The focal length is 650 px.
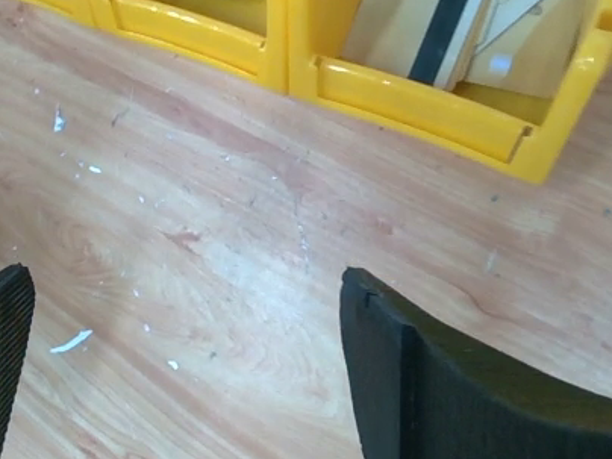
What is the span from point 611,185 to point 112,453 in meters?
0.297

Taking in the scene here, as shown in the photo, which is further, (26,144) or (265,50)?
(26,144)

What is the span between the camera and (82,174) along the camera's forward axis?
0.385m

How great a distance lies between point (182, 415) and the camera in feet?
1.190

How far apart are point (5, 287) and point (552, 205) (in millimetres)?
253

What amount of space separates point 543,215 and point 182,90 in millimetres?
198

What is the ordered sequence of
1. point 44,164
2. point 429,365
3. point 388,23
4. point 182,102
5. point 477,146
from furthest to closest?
point 44,164 > point 182,102 > point 388,23 > point 477,146 > point 429,365

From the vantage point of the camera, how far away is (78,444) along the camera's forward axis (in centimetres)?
38.3

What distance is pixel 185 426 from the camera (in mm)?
362

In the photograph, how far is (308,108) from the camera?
1.126 ft

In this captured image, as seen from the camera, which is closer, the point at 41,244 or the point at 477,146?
the point at 477,146

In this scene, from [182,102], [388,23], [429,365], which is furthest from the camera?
[182,102]

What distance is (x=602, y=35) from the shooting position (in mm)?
233

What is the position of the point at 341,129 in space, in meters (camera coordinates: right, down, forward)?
(0.017, -0.051, 0.338)

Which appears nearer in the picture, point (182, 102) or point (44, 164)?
point (182, 102)

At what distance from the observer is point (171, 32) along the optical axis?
1.072ft

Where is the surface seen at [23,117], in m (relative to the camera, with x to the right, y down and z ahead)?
(-0.183, -0.072, 0.399)

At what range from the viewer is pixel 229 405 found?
0.355m

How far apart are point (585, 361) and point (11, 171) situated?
1.114 ft

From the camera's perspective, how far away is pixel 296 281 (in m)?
0.345

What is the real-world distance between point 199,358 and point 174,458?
0.059 metres

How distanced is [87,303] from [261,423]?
0.126 m

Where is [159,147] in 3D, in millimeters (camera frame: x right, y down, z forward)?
(-85, -47, 369)
